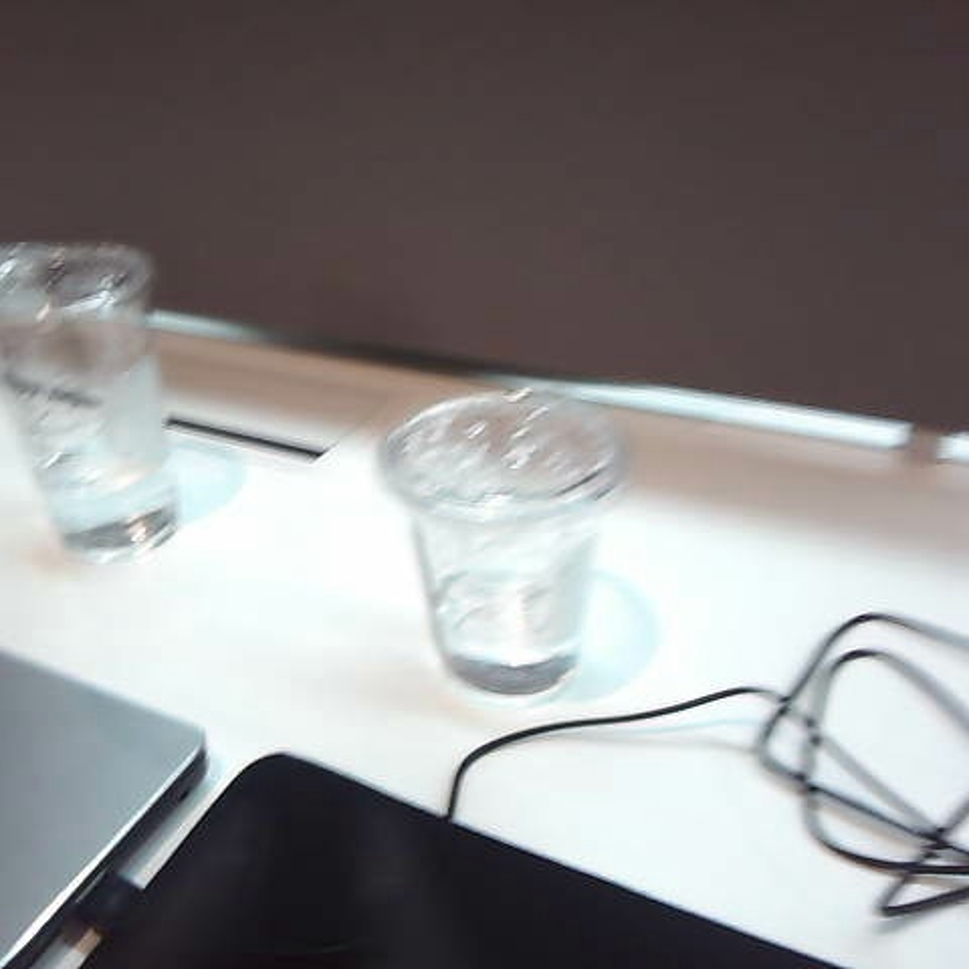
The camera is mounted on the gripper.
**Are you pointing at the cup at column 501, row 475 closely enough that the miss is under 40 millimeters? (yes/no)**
No.

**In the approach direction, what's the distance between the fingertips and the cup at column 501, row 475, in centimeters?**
22.4

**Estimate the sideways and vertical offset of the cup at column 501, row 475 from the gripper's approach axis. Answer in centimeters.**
right: 4.2; down: 9.0

